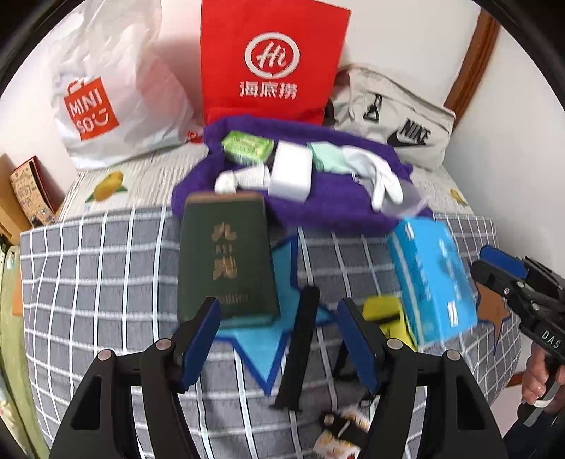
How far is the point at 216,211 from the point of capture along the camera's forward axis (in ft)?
0.620

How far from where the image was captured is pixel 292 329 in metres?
0.206

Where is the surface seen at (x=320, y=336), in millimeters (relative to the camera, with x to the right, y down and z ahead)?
(42, 93, 205)

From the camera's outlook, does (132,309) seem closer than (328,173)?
Yes

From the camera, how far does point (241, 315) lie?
0.149 metres

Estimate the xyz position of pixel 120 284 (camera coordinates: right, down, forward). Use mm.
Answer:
(-178, 43, 193)

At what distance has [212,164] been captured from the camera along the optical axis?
25.7 centimetres

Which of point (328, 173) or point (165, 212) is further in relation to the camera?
point (328, 173)

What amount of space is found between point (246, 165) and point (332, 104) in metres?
0.237

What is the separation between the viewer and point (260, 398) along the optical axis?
164 millimetres

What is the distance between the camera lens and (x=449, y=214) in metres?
0.327

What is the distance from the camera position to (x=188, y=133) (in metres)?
0.330

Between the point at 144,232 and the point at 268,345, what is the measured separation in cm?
18.6

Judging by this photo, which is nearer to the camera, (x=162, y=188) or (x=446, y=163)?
(x=162, y=188)

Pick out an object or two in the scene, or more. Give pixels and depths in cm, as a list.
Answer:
- white grid (105, 268): 19.6 cm
- purple towel (317, 205): 24.3 cm

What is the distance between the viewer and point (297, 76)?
0.280 metres

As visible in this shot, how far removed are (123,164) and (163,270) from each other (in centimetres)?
24.0

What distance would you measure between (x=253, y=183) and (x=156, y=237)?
0.141 m
